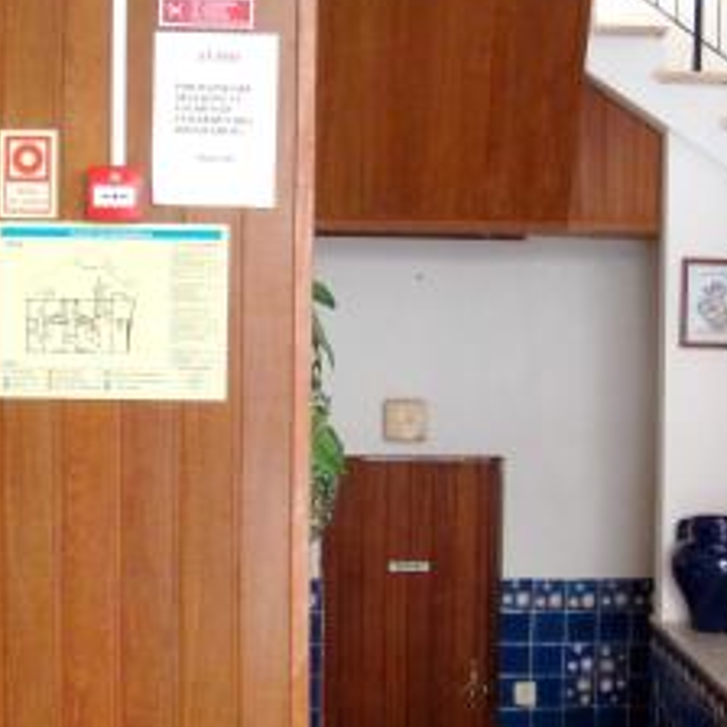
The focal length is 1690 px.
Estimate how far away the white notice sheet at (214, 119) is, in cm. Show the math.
Edges: (214, 31), (214, 208)
True span ≈ 29.4 cm
Span in pixels = 208 - 31 = 177 px
Distance = focal length × true span / span in pixels = 1690 × 29.4 / 177 = 280.7 cm
